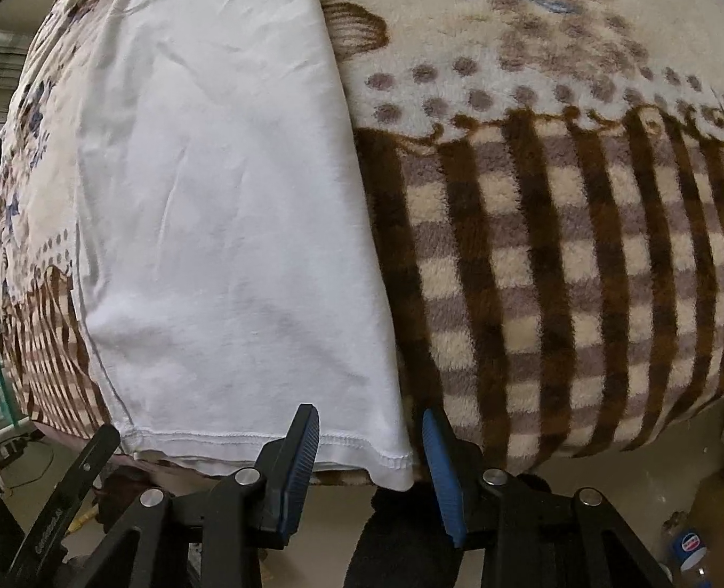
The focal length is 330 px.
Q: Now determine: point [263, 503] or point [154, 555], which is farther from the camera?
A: Point [263, 503].
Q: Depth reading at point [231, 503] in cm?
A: 6.4 centimetres.
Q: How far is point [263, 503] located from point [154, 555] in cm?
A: 3.3 centimetres.
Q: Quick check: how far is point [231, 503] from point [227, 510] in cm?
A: 0.3 centimetres.
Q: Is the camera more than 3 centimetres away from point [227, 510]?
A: Yes.
